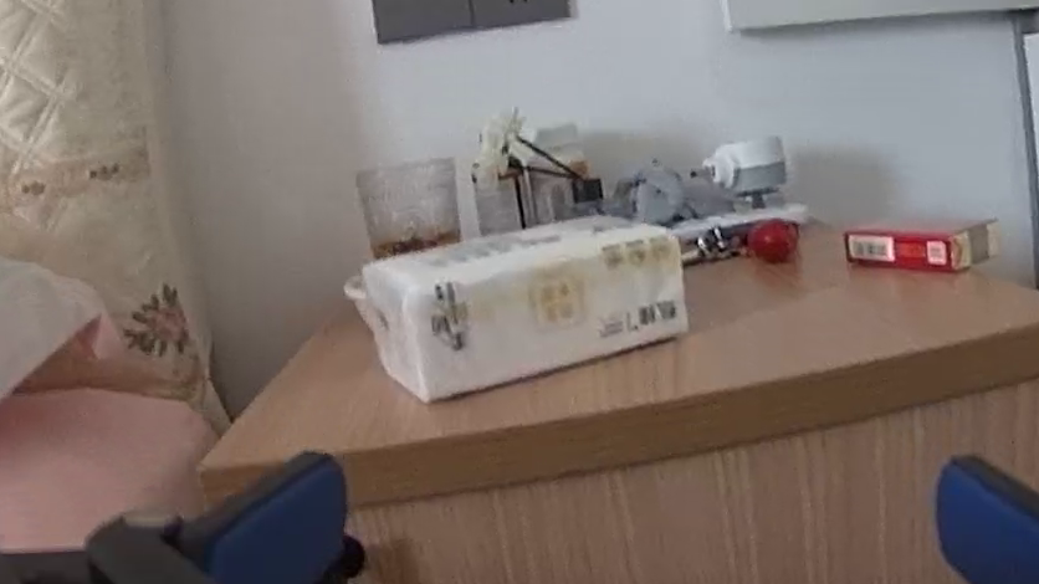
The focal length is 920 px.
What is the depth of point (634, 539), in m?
0.38
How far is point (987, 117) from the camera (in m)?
0.92
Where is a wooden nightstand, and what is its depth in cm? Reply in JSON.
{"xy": [699, 522], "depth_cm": 38.6}
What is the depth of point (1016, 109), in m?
0.93
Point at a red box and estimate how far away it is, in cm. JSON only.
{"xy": [941, 247], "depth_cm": 51.2}
